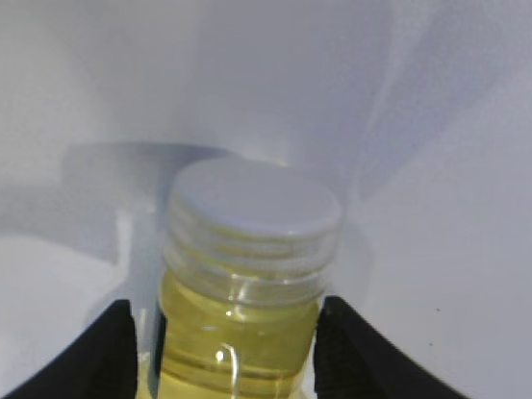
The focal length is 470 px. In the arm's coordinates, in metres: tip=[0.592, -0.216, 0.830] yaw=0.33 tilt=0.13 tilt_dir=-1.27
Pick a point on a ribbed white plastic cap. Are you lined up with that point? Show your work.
Ribbed white plastic cap: pixel (252, 226)
Going straight down, the gripper lands at: (223, 311)
Offset right in the picture ≈ 0.009 m
Offset up in the picture ≈ 0.008 m
Picture right, in the arm's axes = (cos(yaw), sin(yaw)) = (cos(0.33), sin(0.33)) = (0.946, 0.324)
Picture up, in the arm's axes = (-sin(yaw), cos(yaw)) = (-0.324, 0.946)
Move = offset right × picture right + offset up × picture up = 0.009 × (0.946, 0.324) + 0.008 × (-0.324, 0.946) = (0.006, 0.010) m
Goal = tip + move = (0.592, -0.216) + (0.006, 0.010) = (0.598, -0.206) m
Distance to move = √(0.006² + 0.010²) = 0.012 m
Lined up (within 0.02 m)? 0.012 < 0.02, so yes
